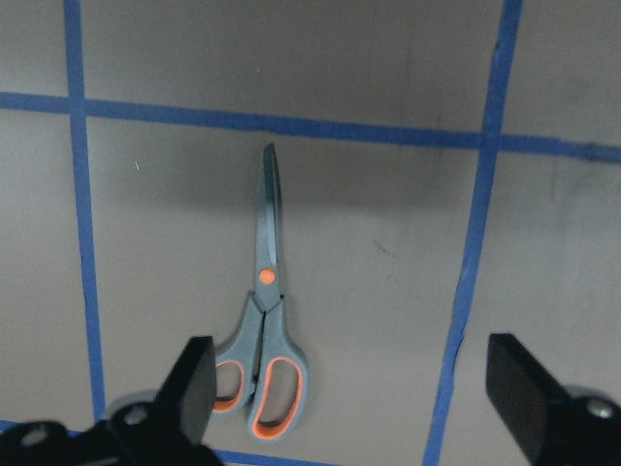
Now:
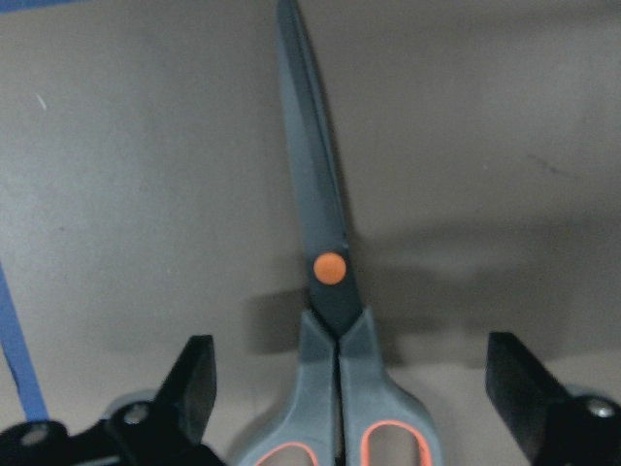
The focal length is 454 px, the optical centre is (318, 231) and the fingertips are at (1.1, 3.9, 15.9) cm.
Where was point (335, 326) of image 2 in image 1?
[265, 304]
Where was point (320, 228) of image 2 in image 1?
[266, 256]
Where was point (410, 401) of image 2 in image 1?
[296, 348]
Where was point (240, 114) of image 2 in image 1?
[235, 195]
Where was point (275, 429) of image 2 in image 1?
[224, 351]
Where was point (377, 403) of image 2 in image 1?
[279, 347]
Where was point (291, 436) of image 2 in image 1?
[232, 357]
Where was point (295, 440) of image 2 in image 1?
[234, 359]
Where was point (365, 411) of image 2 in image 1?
[272, 350]
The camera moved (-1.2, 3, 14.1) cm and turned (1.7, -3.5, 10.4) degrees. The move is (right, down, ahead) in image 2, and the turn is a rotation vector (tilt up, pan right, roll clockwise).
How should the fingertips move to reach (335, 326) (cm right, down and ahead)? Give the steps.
Match in image 1: (265, 304)
Lens distortion: small
Corrected for the turn = (265, 304) rotated by (-1.7, 3.5, -10.4) degrees = (308, 323)
Shift in x = 308 − 335 = -27 px
Pixels from centre = 308 − 318 = -10 px
Depth = (focal length × move right − pixels from centre × move ahead) ÷ shift = (454 × (-1.2) − (-10) × 14.1) ÷ (-27) = (-544.8 − (-141)) ÷ (-27) = -403.8 ÷ (-27) = 15.0 cm
Right of the camera = (x − centre x) × depth ÷ focal length = (335 − 318) × 15.0 ÷ 454 = 0.6 cm
Down from the camera = (y − centre y) × depth ÷ focal length = (326 − 231) × 15.0 ÷ 454 = 3.1 cm
Offset = (right, down, depth) − fingertips = (0.6, 3.1, 15.0) − (1.1, 3.9, 15.9) = (-0.5, -0.8, -0.9) cm
Between the fingers? yes
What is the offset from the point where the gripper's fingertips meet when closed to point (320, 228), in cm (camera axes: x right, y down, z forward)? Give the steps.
Match in image 1: (266, 256)
Lens distortion: small
Corrected for the turn = (266, 256) rotated by (-1.7, 3.5, -10.4) degrees = (300, 276)
Shift in y = 276 − 228 = 48 px
Pixels from centre = 276 − 231 = 45 px
Depth = (focal length × move down − pixels from centre × move ahead) ÷ shift = (454 × 3 − 45 × 14.1) ÷ 48 = (1362 − 634.5) ÷ 48 = 727.5 ÷ 48 = 15.2 cm
Right of the camera = (x − centre x) × depth ÷ focal length = (320 − 318) × 15.2 ÷ 454 = 0.1 cm
Down from the camera = (y − centre y) × depth ÷ focal length = (228 − 231) × 15.2 ÷ 454 = -0.1 cm
Offset = (right, down, depth) − fingertips = (0.1, -0.1, 15.2) − (1.1, 3.9, 15.9) = (-1.0, -4.0, -0.7) cm
Between the fingers? no
